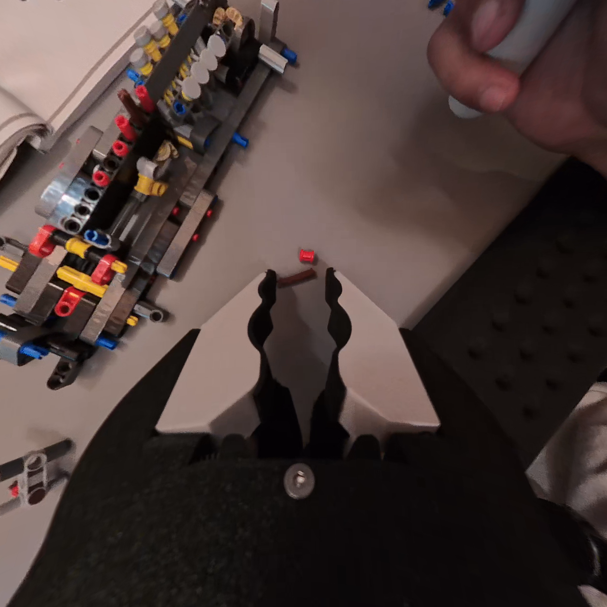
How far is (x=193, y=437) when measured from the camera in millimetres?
61

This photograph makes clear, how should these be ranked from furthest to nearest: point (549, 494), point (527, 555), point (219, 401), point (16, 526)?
point (549, 494), point (16, 526), point (219, 401), point (527, 555)

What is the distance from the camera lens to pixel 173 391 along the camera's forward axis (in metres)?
0.071

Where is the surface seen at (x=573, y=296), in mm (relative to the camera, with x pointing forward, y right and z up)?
(152, 161, 4)

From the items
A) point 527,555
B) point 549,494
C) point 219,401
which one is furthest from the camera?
point 549,494

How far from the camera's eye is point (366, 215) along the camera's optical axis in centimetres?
16.2

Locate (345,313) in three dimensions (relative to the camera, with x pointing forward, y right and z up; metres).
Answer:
(0.102, 0.017, -0.004)

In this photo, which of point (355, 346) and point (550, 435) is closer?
point (355, 346)

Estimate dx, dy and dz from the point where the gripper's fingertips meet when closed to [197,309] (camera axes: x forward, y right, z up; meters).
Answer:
(-0.005, -0.061, -0.018)

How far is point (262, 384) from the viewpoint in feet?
0.243

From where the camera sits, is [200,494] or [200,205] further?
[200,205]

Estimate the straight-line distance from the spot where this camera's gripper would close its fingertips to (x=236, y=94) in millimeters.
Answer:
121

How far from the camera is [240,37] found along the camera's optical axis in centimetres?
13.8

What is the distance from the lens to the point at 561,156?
0.180 m

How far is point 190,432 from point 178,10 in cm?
23.4

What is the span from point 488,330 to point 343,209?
4.37 inches

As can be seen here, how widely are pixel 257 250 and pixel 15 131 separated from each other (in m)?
0.129

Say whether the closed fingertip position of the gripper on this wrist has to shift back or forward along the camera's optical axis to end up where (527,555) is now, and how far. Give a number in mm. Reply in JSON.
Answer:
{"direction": "back", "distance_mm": 109}

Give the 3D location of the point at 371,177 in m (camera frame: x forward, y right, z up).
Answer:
(0.164, 0.044, 0.081)

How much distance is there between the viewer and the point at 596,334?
0.152 meters

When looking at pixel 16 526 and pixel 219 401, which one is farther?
pixel 16 526

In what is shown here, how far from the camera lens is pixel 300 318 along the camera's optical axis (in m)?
0.154

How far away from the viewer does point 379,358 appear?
0.082 m

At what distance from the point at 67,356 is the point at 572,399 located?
273mm

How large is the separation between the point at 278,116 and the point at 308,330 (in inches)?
5.28

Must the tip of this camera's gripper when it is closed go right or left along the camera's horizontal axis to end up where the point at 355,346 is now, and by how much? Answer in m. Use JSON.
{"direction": "right", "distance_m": 0.018}

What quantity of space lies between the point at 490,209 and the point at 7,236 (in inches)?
11.38
